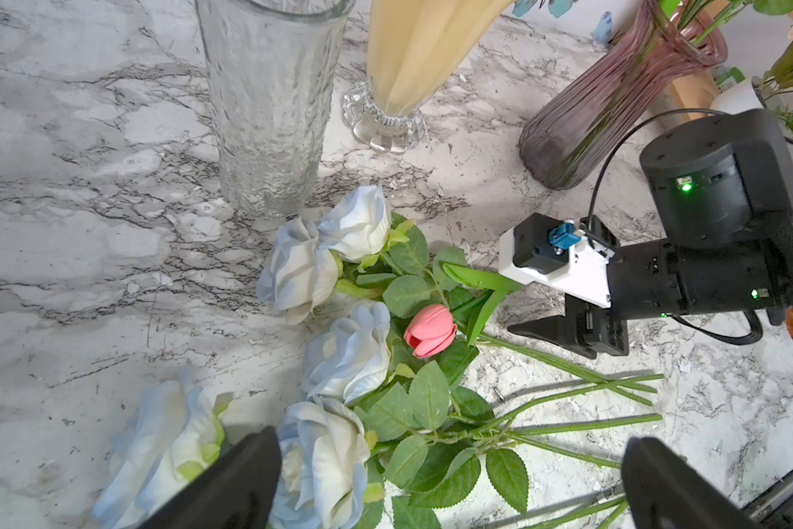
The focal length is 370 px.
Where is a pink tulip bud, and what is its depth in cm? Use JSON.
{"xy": [431, 328], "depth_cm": 28.6}
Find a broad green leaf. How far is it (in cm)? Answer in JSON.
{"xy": [506, 467], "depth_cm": 29.5}
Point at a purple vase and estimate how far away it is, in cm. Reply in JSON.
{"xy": [583, 123], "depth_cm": 39.5}
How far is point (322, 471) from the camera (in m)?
0.207
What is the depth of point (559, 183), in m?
0.475
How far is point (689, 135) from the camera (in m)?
0.213
